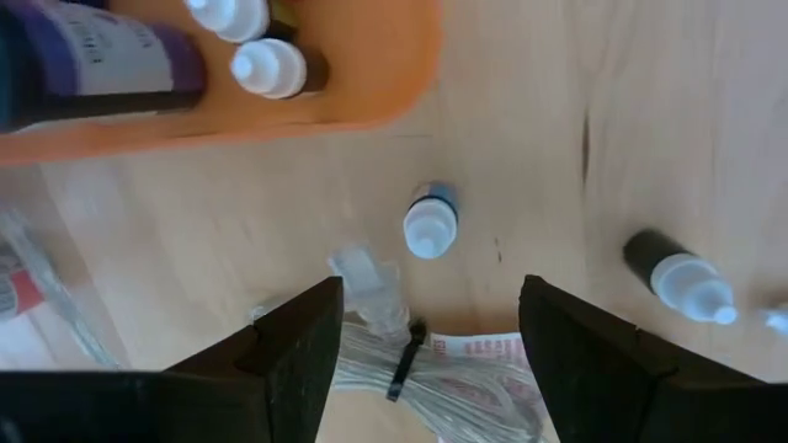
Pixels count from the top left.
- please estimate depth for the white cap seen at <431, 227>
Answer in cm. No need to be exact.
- Approximately 12 cm.
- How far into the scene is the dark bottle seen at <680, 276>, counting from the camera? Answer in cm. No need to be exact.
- The dark bottle seen at <680, 276> sits about 13 cm away.
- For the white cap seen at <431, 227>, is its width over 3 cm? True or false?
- False.
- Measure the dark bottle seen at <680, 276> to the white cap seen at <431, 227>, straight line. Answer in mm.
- Roughly 84 mm.
